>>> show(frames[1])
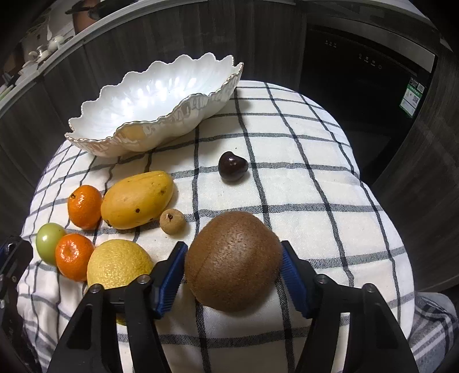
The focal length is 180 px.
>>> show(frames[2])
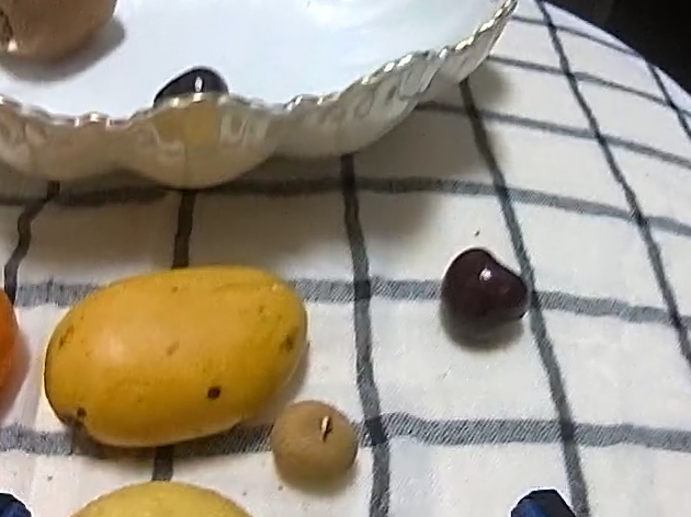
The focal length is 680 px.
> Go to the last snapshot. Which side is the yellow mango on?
left
